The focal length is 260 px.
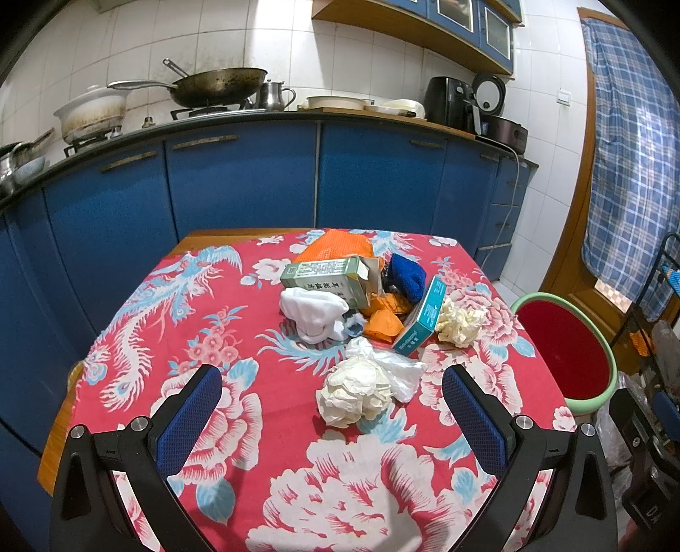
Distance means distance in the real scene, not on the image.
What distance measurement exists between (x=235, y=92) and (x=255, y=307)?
2.224 feet

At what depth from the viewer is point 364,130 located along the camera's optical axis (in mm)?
623

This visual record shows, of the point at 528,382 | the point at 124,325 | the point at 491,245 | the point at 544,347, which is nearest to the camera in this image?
the point at 528,382

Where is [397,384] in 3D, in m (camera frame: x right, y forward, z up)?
(0.054, 0.208, -0.080)

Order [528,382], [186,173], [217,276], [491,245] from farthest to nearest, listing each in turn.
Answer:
[491,245], [186,173], [217,276], [528,382]

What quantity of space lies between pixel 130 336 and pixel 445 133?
97.5 cm

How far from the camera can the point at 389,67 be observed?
0.931 m

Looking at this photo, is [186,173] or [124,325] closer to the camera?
[124,325]

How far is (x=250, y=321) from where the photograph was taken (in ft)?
0.957

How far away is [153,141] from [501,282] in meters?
1.810

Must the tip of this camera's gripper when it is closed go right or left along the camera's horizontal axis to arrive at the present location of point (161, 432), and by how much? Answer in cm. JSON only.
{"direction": "left", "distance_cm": 5.2}

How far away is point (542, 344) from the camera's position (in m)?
0.418

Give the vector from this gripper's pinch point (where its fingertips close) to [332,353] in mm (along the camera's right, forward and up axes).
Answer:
(-1, 128, -29)

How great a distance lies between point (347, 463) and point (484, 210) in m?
1.200

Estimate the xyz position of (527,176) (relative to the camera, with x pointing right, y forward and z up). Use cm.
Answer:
(105.3, 104.3, 62.3)

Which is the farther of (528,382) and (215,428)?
(528,382)

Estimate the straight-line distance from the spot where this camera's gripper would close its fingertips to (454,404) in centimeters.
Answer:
6.4

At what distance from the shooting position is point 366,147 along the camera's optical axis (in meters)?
0.653

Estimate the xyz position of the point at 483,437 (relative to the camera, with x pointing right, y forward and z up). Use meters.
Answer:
(0.049, 0.067, -0.049)

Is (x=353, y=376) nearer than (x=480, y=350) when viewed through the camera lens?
Yes

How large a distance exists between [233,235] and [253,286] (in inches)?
7.72

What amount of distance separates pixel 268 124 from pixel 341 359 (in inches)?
21.94

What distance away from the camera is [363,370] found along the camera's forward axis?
0.166 metres

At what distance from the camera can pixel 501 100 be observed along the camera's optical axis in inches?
37.84

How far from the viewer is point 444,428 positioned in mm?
189

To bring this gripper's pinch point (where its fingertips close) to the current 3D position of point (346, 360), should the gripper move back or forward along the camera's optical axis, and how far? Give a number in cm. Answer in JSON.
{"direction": "forward", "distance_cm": 4.6}

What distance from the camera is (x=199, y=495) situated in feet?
0.428
